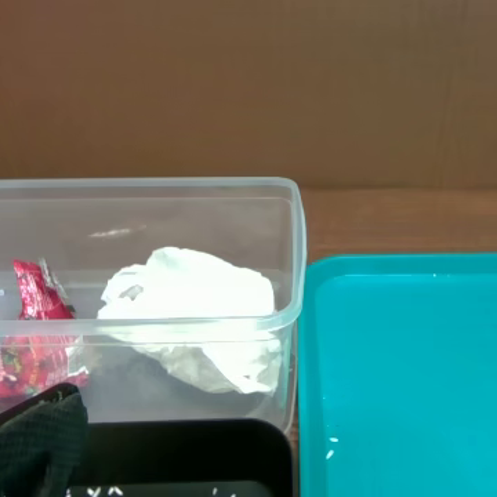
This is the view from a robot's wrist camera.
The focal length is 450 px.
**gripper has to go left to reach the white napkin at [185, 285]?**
Yes

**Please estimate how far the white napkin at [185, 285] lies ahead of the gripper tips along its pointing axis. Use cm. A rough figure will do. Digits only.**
22

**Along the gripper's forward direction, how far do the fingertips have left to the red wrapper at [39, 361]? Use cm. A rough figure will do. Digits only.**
16

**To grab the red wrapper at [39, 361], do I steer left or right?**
left

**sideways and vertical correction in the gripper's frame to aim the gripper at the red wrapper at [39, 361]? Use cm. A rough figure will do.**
left by 17; down by 12

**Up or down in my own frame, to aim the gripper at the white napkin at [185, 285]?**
down

